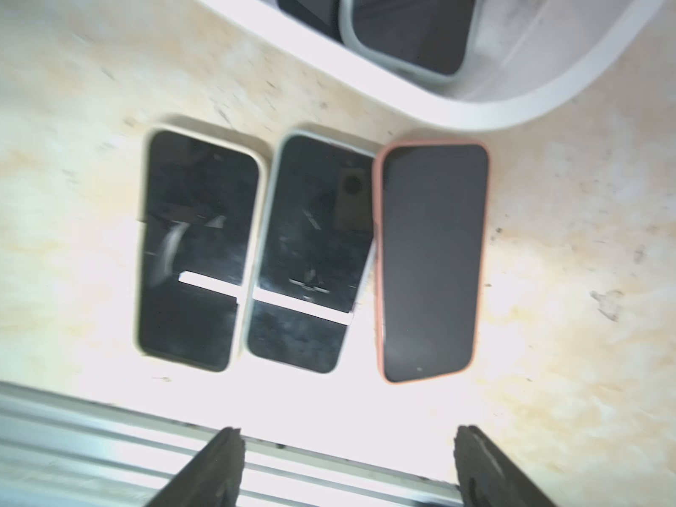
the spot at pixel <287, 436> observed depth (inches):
9
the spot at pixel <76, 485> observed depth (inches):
10
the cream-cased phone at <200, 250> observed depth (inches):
8
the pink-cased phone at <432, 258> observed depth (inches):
7
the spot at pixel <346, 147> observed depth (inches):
7
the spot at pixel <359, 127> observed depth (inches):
7
